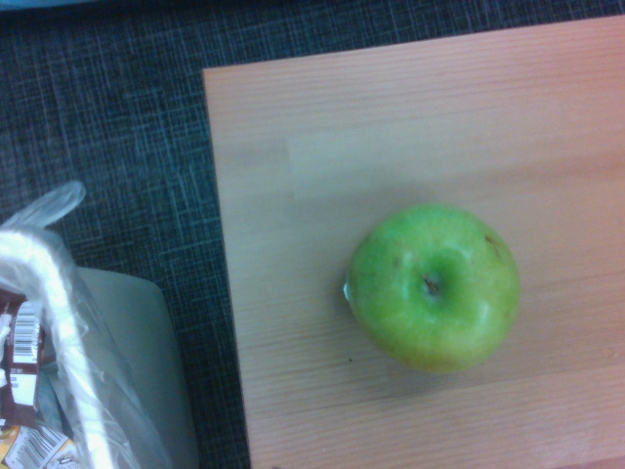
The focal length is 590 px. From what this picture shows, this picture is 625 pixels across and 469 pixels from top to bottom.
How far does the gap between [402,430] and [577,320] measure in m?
0.10

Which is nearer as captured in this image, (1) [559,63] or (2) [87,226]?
(1) [559,63]

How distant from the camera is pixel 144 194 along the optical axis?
2.291 ft

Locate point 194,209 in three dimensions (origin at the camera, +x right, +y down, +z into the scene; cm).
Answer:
(-13.9, -3.0, 69.9)

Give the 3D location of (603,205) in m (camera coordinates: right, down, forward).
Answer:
(0.143, -0.015, 0.294)

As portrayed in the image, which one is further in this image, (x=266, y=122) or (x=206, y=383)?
(x=206, y=383)

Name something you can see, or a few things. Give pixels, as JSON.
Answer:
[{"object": "bin", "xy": [60, 362]}]

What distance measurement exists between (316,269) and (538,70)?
153mm

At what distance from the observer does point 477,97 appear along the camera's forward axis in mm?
303

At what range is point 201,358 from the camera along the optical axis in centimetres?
68.8

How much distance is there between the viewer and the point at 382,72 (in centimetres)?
30.2

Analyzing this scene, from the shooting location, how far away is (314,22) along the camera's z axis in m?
0.74

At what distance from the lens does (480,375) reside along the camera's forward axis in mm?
281

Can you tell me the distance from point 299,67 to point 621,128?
0.16m

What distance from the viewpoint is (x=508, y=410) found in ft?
0.94

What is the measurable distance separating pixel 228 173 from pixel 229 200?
14mm

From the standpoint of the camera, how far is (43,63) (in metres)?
0.71
